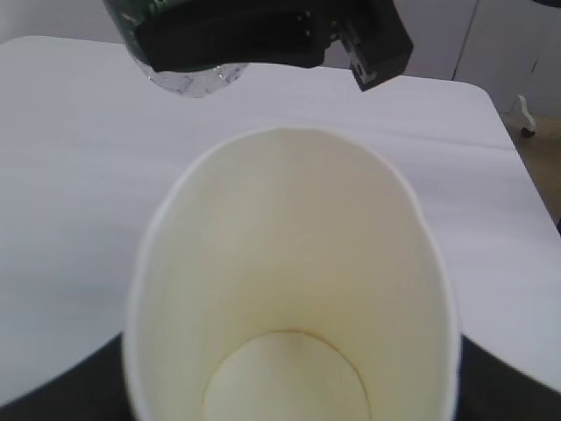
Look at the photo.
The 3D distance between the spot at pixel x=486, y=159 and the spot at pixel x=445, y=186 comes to 6.9 centimetres.
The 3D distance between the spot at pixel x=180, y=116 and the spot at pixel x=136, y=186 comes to 11.7 centimetres.
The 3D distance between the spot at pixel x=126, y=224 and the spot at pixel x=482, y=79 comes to 183.3 centimetres.
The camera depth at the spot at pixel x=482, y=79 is 178.7 centimetres.
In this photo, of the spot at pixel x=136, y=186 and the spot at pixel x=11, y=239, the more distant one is the spot at pixel x=136, y=186.
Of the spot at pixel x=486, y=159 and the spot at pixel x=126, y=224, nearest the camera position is the spot at pixel x=126, y=224.
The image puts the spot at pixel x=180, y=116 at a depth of 41.7 centimetres.
